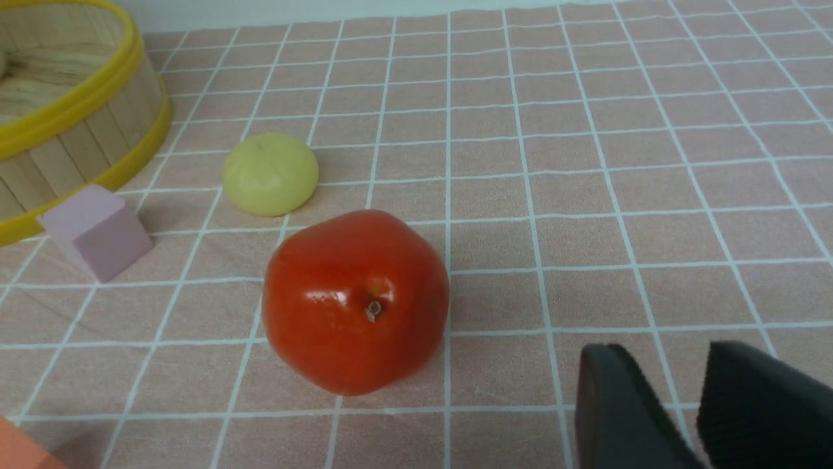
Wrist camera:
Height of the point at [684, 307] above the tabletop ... 0mm
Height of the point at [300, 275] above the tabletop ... 72mm
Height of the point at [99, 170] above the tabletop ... 19mm
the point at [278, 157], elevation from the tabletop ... 35mm
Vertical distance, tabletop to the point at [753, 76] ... 0mm
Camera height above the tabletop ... 235mm
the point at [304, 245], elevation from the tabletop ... 72mm
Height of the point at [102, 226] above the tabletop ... 34mm
